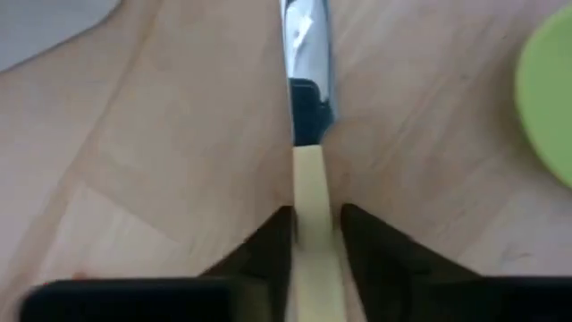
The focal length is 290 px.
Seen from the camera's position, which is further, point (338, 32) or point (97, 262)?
point (97, 262)

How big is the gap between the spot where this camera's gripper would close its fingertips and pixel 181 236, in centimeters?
5.3

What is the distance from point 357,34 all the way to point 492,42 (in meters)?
0.042

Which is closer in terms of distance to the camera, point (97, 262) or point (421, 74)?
point (421, 74)

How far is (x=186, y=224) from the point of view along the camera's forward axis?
4.40 inches

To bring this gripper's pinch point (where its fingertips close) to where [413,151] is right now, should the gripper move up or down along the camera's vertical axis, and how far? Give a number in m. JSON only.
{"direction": "up", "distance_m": 0.023}

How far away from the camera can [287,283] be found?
0.083 meters

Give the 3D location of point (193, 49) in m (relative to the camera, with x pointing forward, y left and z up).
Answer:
(0.096, 0.032, 0.038)

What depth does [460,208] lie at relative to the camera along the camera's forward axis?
0.334 ft

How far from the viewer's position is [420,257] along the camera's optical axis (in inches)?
2.56

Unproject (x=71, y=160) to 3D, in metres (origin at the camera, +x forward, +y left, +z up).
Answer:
(0.109, 0.083, 0.001)

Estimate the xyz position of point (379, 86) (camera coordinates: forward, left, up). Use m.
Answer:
(0.095, -0.030, 0.025)

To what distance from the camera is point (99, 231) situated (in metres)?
0.115

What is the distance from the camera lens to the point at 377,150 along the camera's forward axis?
0.100 metres

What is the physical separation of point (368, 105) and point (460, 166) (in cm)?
3.8

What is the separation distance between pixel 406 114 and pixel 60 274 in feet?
0.500

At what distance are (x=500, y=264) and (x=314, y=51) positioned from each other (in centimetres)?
10.2

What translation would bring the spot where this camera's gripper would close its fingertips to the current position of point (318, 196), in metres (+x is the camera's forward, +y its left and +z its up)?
(-0.013, 0.000, 0.008)

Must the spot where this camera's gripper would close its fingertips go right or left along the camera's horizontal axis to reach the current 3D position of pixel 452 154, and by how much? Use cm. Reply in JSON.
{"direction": "right", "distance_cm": 4.6}

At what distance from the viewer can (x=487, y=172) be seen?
9.8 cm

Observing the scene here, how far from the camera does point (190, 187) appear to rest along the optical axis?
0.354 ft

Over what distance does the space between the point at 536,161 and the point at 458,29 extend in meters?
0.052

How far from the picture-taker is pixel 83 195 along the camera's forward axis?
112mm

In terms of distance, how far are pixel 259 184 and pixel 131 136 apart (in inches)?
1.96
